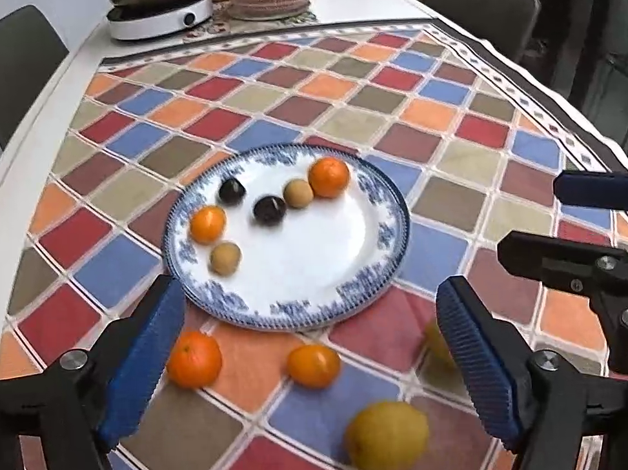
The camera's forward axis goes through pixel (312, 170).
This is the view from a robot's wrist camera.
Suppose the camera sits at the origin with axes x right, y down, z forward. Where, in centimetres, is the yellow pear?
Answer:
4.1, 14.1, 17.7
